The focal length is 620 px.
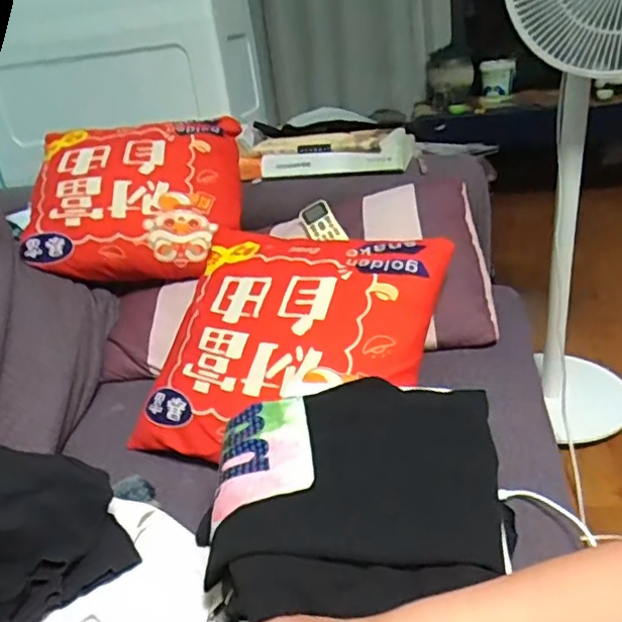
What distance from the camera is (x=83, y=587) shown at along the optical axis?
558 millimetres

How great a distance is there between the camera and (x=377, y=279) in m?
0.76

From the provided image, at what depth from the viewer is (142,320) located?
0.97m

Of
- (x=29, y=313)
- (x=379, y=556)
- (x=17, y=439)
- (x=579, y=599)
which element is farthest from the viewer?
(x=29, y=313)

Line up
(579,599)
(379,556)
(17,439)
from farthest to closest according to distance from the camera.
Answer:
(17,439), (379,556), (579,599)

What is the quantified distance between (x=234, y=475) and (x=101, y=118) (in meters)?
1.04

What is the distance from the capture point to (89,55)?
4.134 ft

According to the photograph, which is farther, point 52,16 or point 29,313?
point 52,16

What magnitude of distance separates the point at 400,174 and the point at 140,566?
0.73 m

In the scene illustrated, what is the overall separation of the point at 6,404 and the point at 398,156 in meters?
0.71

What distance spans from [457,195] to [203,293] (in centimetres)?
43.6

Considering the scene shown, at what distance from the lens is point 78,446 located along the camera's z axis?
848mm

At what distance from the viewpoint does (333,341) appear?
73.7 cm

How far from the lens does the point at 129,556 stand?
584 millimetres

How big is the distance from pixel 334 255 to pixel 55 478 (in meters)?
0.43

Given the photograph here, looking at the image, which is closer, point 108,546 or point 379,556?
point 379,556

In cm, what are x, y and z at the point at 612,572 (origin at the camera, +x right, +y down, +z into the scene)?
(17.1, 14.8, 35.0)

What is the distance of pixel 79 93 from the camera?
1.32 meters

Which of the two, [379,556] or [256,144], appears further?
[256,144]

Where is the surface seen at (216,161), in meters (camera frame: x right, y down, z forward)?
(-0.156, -0.249, 1.025)

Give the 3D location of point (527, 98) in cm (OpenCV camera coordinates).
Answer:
(79.5, -78.0, 227.1)

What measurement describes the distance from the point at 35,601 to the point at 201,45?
0.99 meters

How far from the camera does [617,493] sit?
3.835 feet
